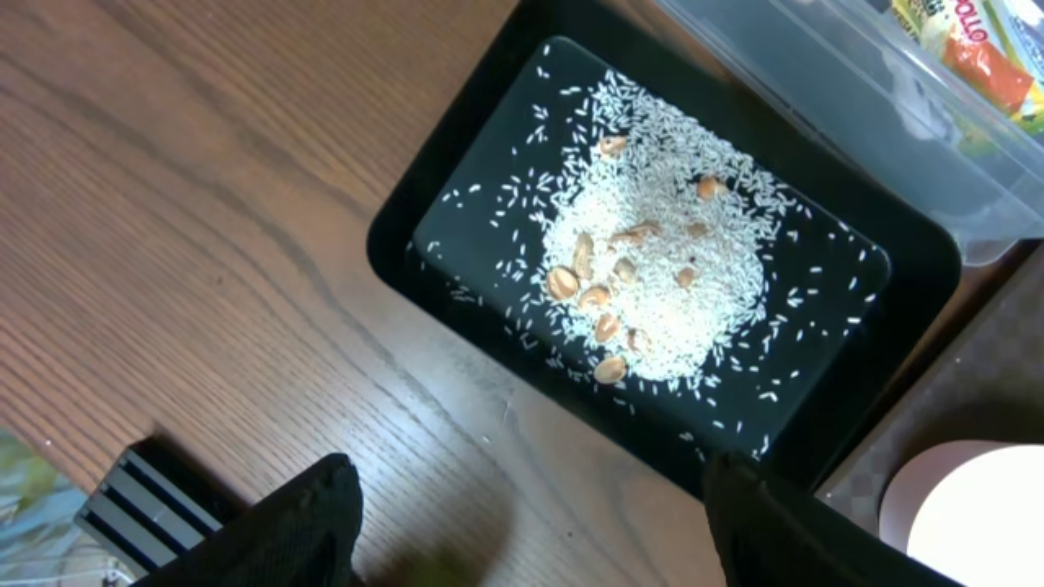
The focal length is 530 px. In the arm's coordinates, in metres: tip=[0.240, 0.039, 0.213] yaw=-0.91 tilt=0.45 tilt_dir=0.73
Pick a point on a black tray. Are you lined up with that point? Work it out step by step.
Black tray: at (836, 406)
Going straight down, the gripper lands at: (536, 349)
Error right in the picture ~ 0.167 m
Error up in the picture ~ -0.027 m
Picture right, in the arm's axes = (cos(yaw), sin(yaw)) = (cos(-0.91), sin(-0.91)) = (0.614, -0.790)
Picture up, in the arm's axes = (-sin(yaw), cos(yaw)) = (0.790, 0.614)
Move = error right * picture right + error up * picture up = 0.167 * (0.614, -0.790) + (-0.027) * (0.790, 0.614) = (0.081, -0.149) m
New position = tip + move = (0.240, 0.039) + (0.081, -0.149) = (0.321, -0.110) m
Distance to move = sqrt(0.081**2 + (-0.149)**2) = 0.170 m
Lined up (within 0.02 m)? 0.170 >= 0.02, so no
